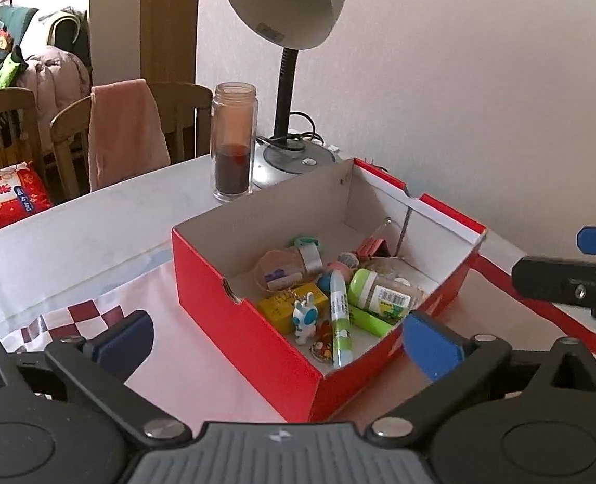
Guess how far the green-capped bottle located at column 379, row 293 is from the lens.
[a] 14.1 centimeters
[b] 8.3 centimeters
[c] 40.8 centimeters
[d] 24.0 centimeters
c
Guess how far point column 380, row 333 is from the lens.
[a] 80.3 centimeters
[b] 40.3 centimeters
b
Guess how far the red binder clip located at column 374, row 246 is from the lens.
[a] 47.7 centimeters
[b] 23.7 centimeters
[c] 11.8 centimeters
a
Guess how far the red shoebox located at column 242, row 322 is from the lens.
[a] 6.9 centimeters
[b] 14.7 centimeters
[c] 31.1 centimeters
c
Guess how far the yellow box located at column 288, row 306 is from the lens.
[a] 84.1 centimeters
[b] 179.5 centimeters
[c] 39.4 centimeters
[d] 18.5 centimeters
c
Guess how far the checked cloth located at column 75, row 316 is from the lens.
[a] 11.5 centimeters
[b] 37.3 centimeters
[c] 20.7 centimeters
[d] 6.4 centimeters
b
